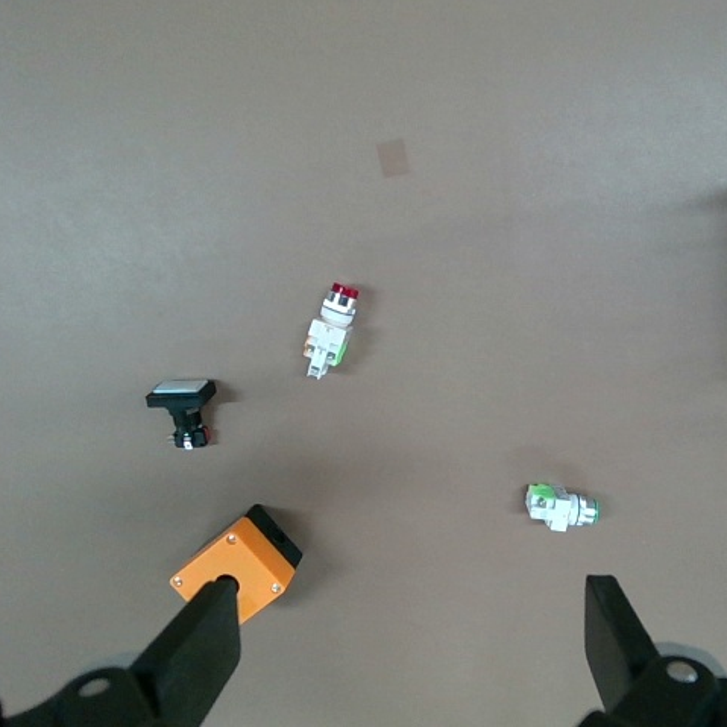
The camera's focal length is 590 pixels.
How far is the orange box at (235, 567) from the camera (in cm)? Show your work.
Physical size ~ 7.3 cm
Edges: (212, 541), (267, 604)
Apparent size = sqrt((267 - 212)**2 + (604 - 541)**2) = 84 px
Depth = focal length * physical size / apparent size = 590 * 7.3 / 84 = 51.3 cm
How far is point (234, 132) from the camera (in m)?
0.503
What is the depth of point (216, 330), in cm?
53.6
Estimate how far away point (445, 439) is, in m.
0.555
